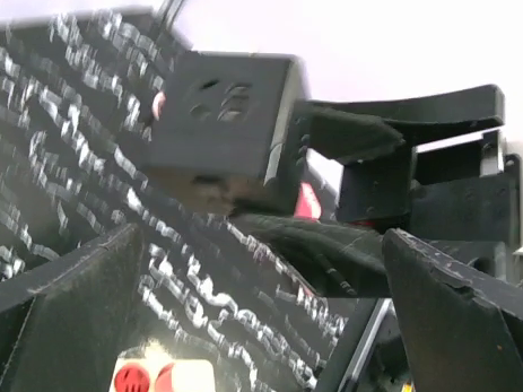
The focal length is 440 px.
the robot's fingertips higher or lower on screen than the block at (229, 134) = lower
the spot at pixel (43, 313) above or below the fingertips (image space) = below
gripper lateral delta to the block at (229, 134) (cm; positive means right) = -1.4
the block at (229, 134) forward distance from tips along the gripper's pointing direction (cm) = 4.7
